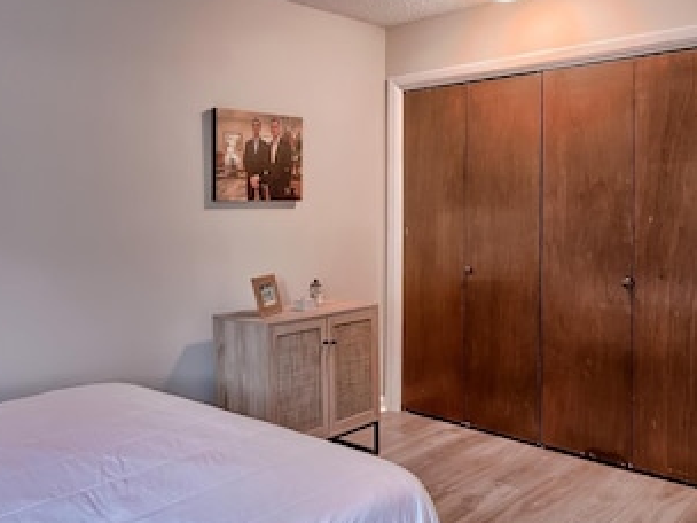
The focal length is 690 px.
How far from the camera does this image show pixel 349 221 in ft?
14.0

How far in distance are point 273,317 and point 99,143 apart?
1.17m

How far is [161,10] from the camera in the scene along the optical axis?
307cm

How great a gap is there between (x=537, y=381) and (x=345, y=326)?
3.75 feet

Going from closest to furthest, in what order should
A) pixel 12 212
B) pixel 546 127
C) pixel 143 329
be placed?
pixel 12 212 < pixel 143 329 < pixel 546 127

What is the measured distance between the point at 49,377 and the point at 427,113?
106 inches

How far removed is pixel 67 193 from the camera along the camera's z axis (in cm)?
277

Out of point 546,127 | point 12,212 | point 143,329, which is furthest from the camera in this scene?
point 546,127

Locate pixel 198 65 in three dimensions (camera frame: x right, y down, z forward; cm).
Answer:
(-75, -97, 326)

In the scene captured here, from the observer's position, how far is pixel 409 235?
444 centimetres

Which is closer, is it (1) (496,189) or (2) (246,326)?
(2) (246,326)

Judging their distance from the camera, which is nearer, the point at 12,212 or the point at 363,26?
the point at 12,212

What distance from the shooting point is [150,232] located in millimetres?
3113

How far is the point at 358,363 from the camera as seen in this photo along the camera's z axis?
372cm

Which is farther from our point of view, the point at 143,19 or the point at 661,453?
the point at 661,453

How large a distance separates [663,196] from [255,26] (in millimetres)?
2182

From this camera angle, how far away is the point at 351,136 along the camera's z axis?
13.9ft

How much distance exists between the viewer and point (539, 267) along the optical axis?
154 inches

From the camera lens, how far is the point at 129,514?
166 centimetres

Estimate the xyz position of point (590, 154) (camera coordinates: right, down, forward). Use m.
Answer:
(1.22, -0.56, 3.68)

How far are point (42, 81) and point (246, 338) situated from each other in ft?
4.83

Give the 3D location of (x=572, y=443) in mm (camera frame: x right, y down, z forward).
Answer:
(1141, 937, 3891)

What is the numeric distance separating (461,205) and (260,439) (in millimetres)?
2379
